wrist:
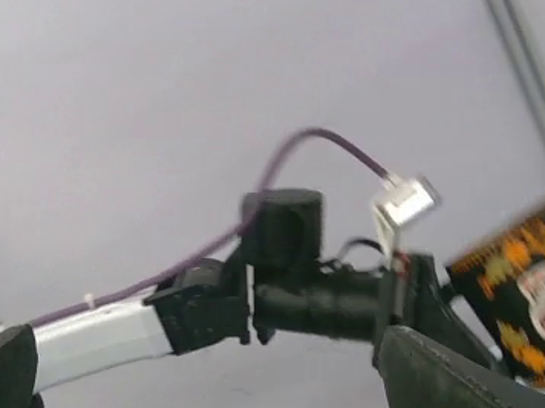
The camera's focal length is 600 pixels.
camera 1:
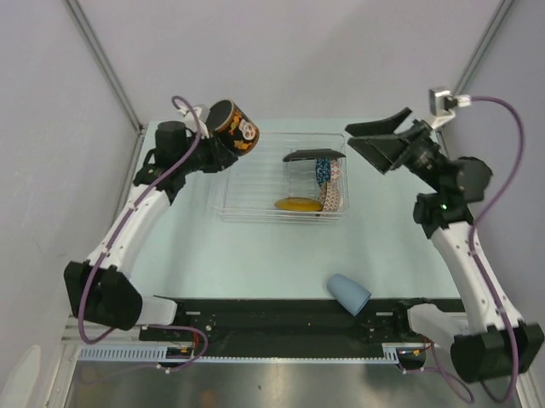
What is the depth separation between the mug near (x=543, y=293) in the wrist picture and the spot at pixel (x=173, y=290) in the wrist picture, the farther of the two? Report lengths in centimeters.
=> 6.4 cm
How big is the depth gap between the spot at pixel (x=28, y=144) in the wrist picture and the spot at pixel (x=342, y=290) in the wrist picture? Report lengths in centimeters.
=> 31.8 cm
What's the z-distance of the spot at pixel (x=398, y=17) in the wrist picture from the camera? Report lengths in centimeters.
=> 88.4 cm
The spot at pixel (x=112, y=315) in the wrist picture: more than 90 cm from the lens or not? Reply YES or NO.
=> NO
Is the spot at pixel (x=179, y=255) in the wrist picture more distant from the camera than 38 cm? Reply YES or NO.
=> YES
